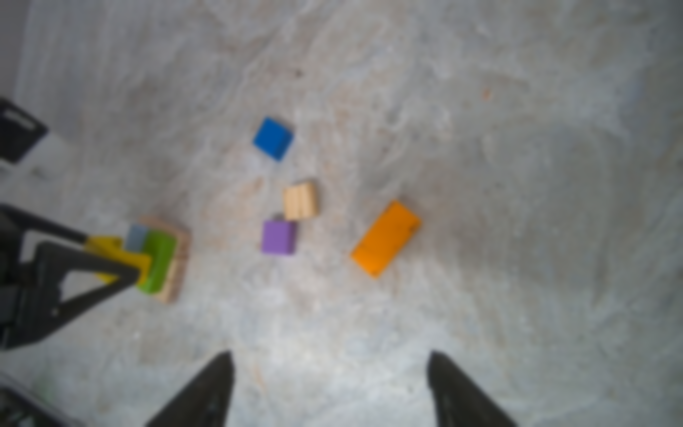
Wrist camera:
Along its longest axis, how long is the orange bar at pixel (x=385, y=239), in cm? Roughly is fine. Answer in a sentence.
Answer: Based on the photo, the length of the orange bar at pixel (x=385, y=239) is estimated at 6 centimetres.
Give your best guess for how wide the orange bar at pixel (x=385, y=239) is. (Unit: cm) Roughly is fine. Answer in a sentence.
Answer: In reality, the orange bar at pixel (x=385, y=239) is 3 centimetres wide.
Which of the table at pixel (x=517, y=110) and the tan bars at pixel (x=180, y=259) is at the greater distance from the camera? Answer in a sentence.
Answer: For the table at pixel (x=517, y=110) versus the tan bars at pixel (x=180, y=259), the deeper object is the tan bars.
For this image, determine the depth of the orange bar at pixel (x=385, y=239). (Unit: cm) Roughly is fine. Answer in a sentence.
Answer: Measured from the camera, the orange bar at pixel (x=385, y=239) is 20 centimetres away.
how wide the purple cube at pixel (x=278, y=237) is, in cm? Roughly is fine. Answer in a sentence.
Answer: The span of the purple cube at pixel (x=278, y=237) from edge to edge is 3 centimetres.
